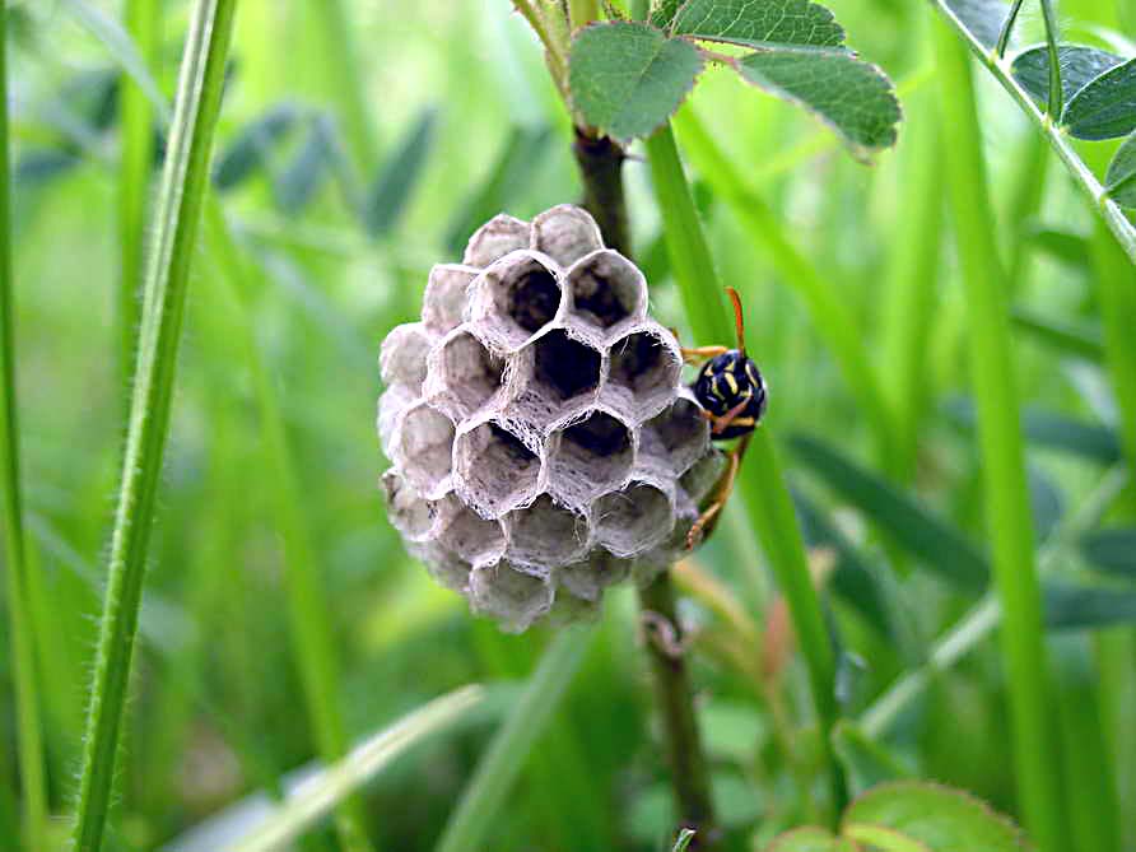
Need to know how long the yellow and black wasp @ (x=726, y=411) is before moving on. Report lengths in mm. No need to be exact.
Answer:
Roughly 16 millimetres
Please give distance of the blade of grass @ (x=759, y=456) from the yellow and black wasp @ (x=726, y=411). Report lengths in mm. No need to be exact.
Answer:
Roughly 10 millimetres
how wide the yellow and black wasp @ (x=726, y=411) is? Report lengths in mm. No need to be exact.
Answer:
Roughly 4 millimetres
I'd like the distance from the camera to the blade of grass @ (x=759, y=456). Report lengths in mm. No need to be exact.
Answer:
Roughly 110 millimetres
